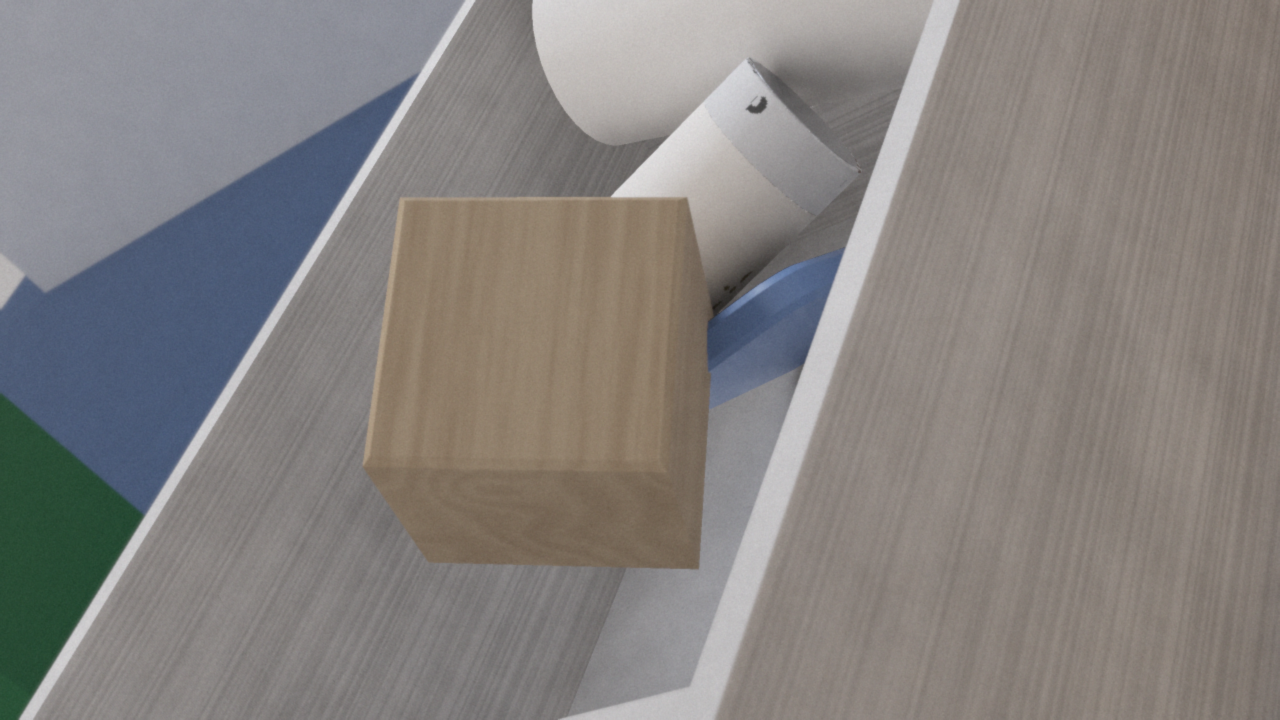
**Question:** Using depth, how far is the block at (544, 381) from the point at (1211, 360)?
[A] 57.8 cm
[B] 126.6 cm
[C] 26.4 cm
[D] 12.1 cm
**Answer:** D

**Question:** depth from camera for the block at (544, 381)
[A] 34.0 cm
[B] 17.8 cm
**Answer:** A

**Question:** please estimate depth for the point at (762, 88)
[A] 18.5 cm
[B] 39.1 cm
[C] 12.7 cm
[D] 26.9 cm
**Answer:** B

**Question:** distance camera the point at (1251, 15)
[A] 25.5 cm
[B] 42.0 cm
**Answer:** B

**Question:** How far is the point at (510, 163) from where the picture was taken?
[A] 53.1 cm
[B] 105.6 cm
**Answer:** A

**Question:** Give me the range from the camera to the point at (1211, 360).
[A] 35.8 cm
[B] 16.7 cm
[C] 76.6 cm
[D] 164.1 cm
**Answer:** A

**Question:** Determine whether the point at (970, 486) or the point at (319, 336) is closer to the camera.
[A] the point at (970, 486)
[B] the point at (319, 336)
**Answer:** A

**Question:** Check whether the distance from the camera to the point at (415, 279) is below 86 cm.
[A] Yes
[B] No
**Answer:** A

